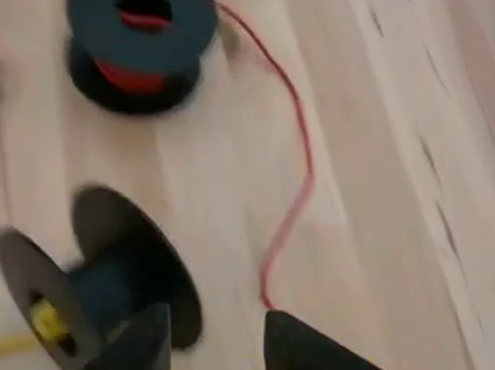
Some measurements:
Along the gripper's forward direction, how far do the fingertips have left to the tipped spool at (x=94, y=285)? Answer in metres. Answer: 0.037
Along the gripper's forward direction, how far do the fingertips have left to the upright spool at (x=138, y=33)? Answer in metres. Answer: 0.133
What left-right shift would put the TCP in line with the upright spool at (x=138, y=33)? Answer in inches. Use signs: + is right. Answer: -1.0
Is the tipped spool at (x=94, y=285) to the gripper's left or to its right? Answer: left
